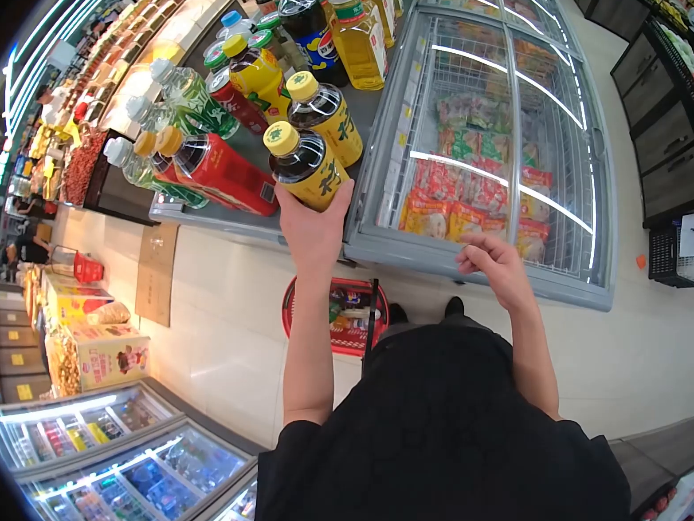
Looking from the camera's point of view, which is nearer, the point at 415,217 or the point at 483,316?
the point at 415,217

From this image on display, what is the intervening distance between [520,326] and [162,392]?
2443 millimetres

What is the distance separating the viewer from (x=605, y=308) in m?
0.51

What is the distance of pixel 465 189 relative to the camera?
105.9 centimetres

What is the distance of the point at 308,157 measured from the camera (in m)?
0.28

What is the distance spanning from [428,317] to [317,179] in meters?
1.26

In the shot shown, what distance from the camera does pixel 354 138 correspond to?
1.101ft

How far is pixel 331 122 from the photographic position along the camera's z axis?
27.6 cm

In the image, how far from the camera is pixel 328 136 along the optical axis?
29.1 cm

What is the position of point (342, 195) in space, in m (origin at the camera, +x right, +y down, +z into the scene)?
(-0.006, -0.077, 0.319)

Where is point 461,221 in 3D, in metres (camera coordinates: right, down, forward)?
(0.441, -0.152, 0.982)

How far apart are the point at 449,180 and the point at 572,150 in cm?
55.8

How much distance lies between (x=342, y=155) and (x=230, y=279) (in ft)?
5.73

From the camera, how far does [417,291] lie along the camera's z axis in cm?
137.1

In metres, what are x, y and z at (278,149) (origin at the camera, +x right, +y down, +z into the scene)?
(-0.064, -0.100, 0.230)

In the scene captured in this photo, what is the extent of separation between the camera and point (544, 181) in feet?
3.04

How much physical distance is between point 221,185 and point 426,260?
1.741 ft

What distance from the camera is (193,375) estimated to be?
5.662ft

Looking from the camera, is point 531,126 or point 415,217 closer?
point 415,217

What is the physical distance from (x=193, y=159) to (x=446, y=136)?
126.5 centimetres
